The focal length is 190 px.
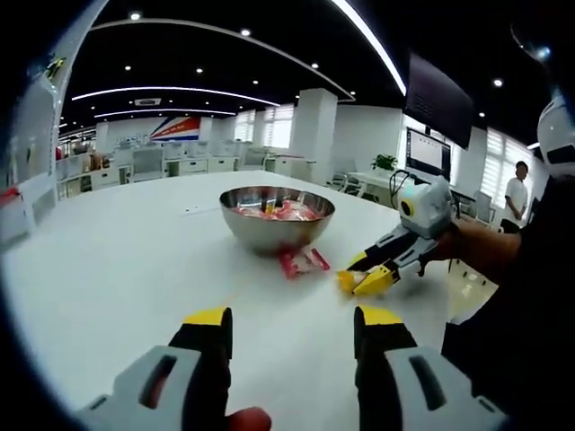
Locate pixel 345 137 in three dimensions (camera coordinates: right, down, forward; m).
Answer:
(1.442, -2.262, 4.812)

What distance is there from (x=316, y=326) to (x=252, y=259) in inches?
6.11

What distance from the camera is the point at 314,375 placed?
0.130 metres

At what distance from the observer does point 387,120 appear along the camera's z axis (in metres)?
3.979

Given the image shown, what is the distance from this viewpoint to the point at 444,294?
238 mm

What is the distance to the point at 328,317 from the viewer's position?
20.5cm

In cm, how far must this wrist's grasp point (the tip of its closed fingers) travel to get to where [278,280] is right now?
14.4

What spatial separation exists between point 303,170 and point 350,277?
3596 mm

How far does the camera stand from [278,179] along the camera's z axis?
1.060 meters

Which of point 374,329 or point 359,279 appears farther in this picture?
point 359,279

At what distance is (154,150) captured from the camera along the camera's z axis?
5.273 feet

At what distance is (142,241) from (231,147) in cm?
246.6

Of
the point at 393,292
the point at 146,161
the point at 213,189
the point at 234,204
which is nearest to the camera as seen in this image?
the point at 393,292

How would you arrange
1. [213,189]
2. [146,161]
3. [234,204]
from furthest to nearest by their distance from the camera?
[146,161], [213,189], [234,204]

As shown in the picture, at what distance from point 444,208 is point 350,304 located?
0.187m

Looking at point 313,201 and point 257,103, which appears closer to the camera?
point 313,201

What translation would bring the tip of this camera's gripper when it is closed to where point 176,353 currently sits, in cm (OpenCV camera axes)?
(-4.1, 0.0, -7.7)

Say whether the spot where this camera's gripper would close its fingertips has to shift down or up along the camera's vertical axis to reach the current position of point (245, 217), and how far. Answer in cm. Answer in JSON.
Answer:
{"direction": "up", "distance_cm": 5.2}

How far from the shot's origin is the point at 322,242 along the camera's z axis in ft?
1.284

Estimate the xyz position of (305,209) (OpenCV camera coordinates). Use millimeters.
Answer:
(23, -17, 349)

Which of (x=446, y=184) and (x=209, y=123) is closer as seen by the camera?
(x=446, y=184)

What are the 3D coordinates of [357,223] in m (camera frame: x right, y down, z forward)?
(0.183, 0.012, 0.528)

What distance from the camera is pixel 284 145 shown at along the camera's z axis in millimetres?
5449

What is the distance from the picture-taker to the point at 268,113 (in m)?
5.534

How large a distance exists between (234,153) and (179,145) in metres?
0.852

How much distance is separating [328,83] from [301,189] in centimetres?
414.8

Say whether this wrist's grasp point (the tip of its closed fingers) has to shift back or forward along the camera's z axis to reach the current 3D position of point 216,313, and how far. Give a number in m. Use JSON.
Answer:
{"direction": "back", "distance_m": 0.035}
